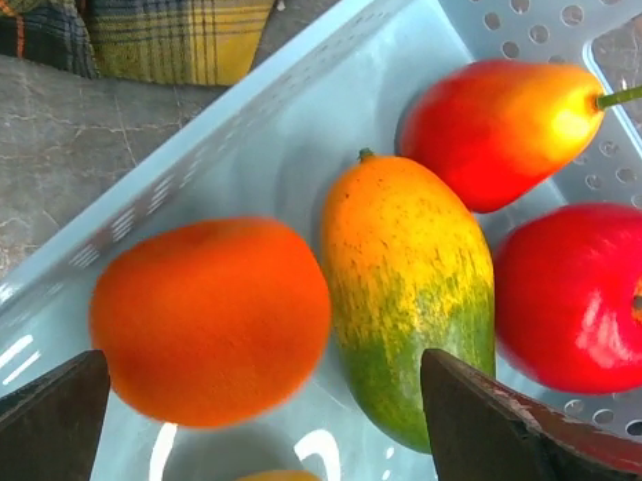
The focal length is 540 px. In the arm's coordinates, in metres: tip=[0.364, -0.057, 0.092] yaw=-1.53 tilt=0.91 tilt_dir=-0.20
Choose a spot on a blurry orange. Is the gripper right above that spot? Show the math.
Blurry orange: pixel (210, 319)
Spot straight below the gripper: (260, 361)
Offset right in the picture ≈ -0.014 m
Offset up in the picture ≈ 0.012 m
Picture right, in the arm's axes = (cos(yaw), sin(yaw)) = (cos(-1.53), sin(-1.53)) = (0.041, -0.999)
Picture up, in the arm's axes = (-sin(yaw), cos(yaw)) = (0.999, 0.041)
Move = offset right × picture right + offset up × picture up = -0.014 × (0.041, -0.999) + 0.012 × (0.999, 0.041) = (0.011, 0.014) m
Target = tip + move = (0.364, -0.057) + (0.011, 0.014) = (0.375, -0.043) m
Length of the move = √(0.011² + 0.014²) = 0.018 m
Lined up (within 0.02 m)? 0.018 < 0.02, so yes
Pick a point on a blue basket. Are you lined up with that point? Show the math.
Blue basket: pixel (57, 309)
Spot straight below the gripper: (260, 361)
Offset right in the picture ≈ -0.059 m
Offset up in the picture ≈ 0.012 m
Picture right, in the arm's axes = (cos(yaw), sin(yaw)) = (cos(-1.53), sin(-1.53)) = (0.041, -0.999)
Picture up, in the arm's axes = (-sin(yaw), cos(yaw)) = (0.999, 0.041)
Move = offset right × picture right + offset up × picture up = -0.059 × (0.041, -0.999) + 0.012 × (0.999, 0.041) = (0.010, 0.059) m
Target = tip + move = (0.364, -0.057) + (0.010, 0.059) = (0.374, 0.002) m
Length of the move = √(0.010² + 0.059²) = 0.060 m
Lined up (within 0.02 m)? 0.060 ≥ 0.02, so no
